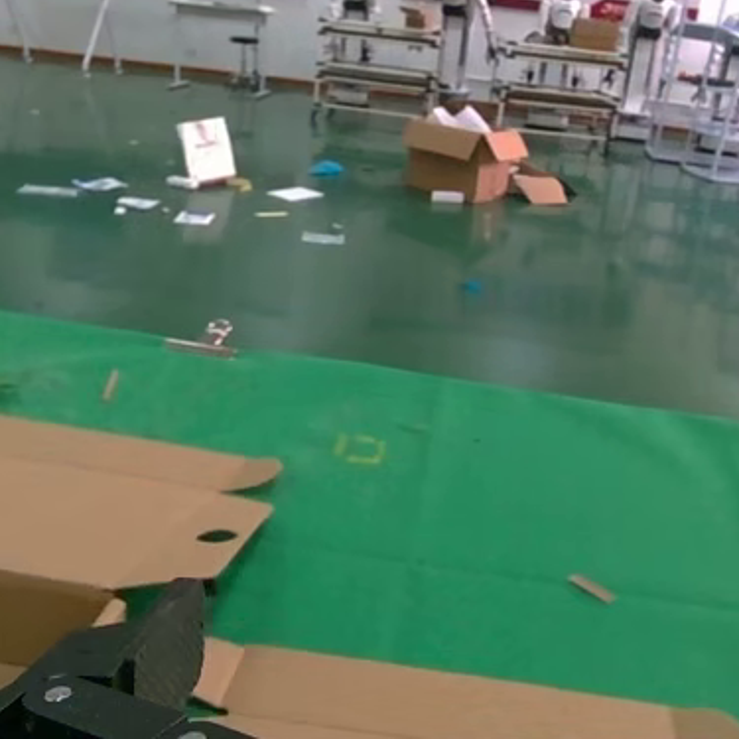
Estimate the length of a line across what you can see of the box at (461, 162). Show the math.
Actual size ≈ 59.1 cm
Opposite edges: (407, 155), (511, 169)
Size in the image = sqrt((511 - 407)^2 + (169 - 155)^2) = 105 px
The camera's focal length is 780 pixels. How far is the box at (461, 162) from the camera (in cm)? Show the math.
Distance = focal length * actual size / size in the image = 780 * 59.1 / 105 = 439.0 cm
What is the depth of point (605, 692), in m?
0.433
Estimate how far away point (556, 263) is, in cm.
361.4
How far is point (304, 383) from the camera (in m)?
0.739
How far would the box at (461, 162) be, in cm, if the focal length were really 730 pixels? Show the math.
Distance = focal length * actual size / size in the image = 730 * 59.1 / 105 = 410.9 cm
